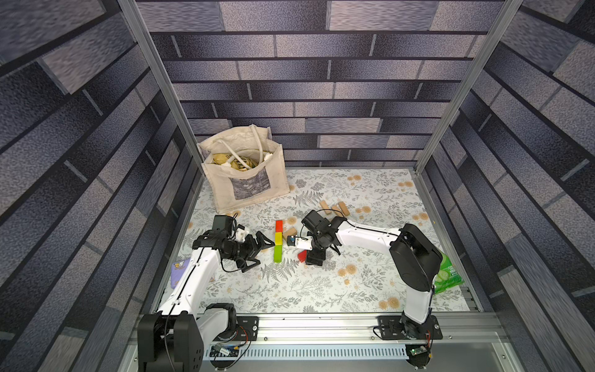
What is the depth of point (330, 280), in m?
0.862
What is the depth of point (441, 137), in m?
1.083
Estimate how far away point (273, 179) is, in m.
1.002
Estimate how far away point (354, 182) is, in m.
1.181
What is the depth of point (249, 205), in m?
1.085
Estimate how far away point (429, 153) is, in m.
1.168
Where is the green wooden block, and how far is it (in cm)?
(278, 250), 92.2 cm
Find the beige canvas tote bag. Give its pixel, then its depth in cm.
(242, 165), 91.5 cm
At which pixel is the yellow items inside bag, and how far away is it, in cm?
(218, 159), 92.4 cm
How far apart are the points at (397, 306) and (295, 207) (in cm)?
56.8
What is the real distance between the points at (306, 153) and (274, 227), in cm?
44.3
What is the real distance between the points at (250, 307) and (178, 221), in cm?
52.5
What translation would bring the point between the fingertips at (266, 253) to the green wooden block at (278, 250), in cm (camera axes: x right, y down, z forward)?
2.9, 2.0, 11.4
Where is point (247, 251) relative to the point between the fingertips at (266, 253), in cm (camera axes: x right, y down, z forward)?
-4.9, -3.1, -8.6
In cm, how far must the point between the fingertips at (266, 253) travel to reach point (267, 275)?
12.3
